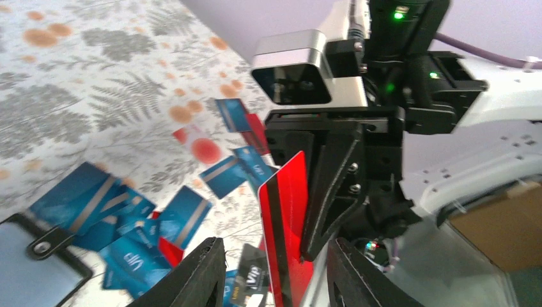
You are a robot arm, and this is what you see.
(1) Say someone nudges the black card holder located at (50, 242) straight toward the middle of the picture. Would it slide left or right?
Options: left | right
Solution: right
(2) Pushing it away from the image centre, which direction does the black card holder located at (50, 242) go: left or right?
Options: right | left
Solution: left
